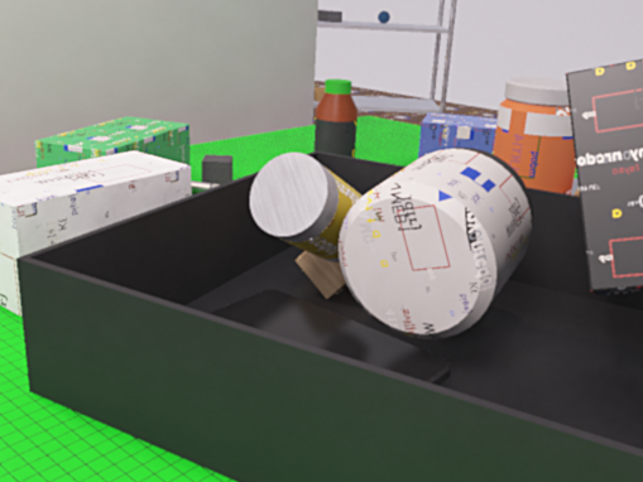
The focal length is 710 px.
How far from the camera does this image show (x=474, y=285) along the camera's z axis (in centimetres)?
35.0

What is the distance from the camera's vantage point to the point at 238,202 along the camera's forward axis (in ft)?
1.640

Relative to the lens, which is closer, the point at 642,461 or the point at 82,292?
the point at 642,461

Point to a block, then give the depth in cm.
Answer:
[217, 169], 73.5 cm

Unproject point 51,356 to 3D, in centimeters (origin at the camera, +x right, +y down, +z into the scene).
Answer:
(-13.4, 5.7, 35.3)

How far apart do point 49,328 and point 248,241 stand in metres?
0.197

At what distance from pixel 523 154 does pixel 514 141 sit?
0.039ft

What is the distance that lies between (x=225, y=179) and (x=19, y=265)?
1.328 feet

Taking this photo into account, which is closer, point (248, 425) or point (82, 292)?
point (248, 425)

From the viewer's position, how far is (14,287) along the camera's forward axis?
443 millimetres

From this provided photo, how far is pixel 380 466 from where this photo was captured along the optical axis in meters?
0.272

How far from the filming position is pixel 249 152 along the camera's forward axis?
35.83 inches

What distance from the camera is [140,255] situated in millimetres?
420

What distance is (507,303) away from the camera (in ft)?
1.639

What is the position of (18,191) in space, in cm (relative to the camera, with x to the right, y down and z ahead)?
(-19.1, -3.1, 44.6)

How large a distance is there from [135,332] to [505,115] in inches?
13.97

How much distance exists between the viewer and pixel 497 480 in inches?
9.82
